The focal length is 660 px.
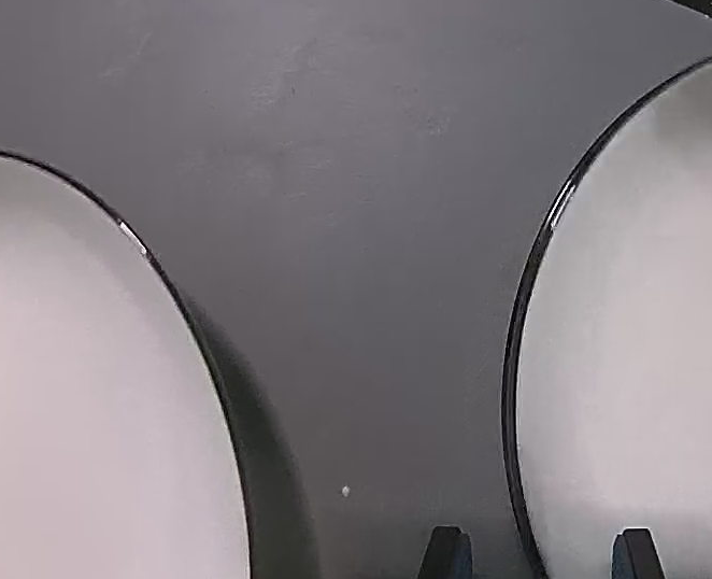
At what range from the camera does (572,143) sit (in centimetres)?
16.2

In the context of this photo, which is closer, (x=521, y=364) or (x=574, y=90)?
(x=521, y=364)

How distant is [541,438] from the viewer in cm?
12.5

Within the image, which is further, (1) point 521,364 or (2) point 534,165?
(2) point 534,165

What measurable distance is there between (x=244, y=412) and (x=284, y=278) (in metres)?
0.034

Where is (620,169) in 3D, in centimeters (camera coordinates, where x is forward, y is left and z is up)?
(12.2, -5.1, 2.5)

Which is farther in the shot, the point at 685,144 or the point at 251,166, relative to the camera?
the point at 251,166

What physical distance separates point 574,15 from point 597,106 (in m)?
0.028

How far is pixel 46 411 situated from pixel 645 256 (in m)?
0.151

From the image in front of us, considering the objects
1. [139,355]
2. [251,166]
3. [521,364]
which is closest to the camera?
[521,364]

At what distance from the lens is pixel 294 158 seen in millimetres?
167

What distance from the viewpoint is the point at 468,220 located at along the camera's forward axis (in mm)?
162

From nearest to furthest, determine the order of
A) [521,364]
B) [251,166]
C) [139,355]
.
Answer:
[521,364], [139,355], [251,166]

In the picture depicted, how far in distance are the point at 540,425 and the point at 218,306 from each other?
3.36 inches

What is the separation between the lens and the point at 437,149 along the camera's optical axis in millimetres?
164

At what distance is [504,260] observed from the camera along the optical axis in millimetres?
161

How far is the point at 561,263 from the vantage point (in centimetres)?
12.3

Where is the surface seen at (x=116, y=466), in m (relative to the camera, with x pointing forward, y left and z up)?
(0.155, 0.062, -0.041)

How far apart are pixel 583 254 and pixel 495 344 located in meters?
0.041

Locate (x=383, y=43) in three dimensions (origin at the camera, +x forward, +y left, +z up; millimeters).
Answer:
(168, -4, 65)

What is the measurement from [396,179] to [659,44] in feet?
0.272

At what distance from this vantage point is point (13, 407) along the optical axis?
0.525 feet

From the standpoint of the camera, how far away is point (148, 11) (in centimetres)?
17.5
